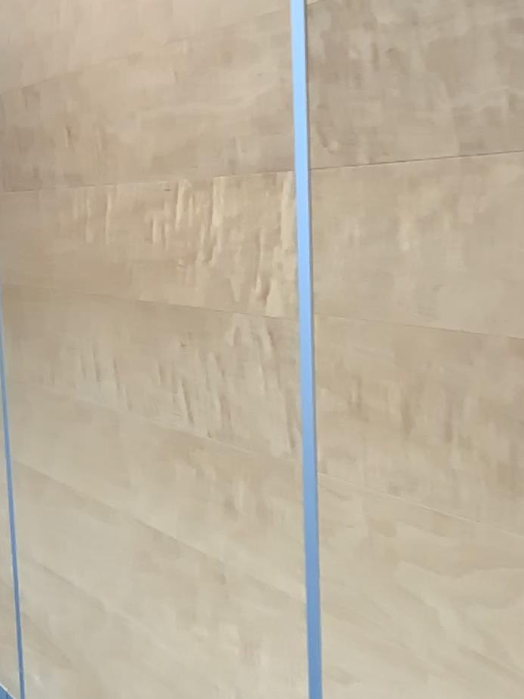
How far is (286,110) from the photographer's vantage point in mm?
1984

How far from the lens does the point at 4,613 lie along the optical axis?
3654 mm

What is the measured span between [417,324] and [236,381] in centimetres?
57

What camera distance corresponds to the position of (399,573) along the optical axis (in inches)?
71.4

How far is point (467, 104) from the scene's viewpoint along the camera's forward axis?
5.21 feet

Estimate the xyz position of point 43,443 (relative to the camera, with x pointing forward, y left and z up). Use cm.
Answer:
(322, 58, -25)

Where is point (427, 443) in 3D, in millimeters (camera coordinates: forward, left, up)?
(1723, -241, -136)

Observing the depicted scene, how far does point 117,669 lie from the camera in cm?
288

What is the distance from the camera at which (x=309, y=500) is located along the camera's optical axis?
2044 mm

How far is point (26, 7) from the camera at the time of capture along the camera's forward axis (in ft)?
10.1

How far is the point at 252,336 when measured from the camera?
215cm

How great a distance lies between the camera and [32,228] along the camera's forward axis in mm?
3145

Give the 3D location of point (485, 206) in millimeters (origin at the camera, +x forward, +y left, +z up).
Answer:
(1573, -293, 188)
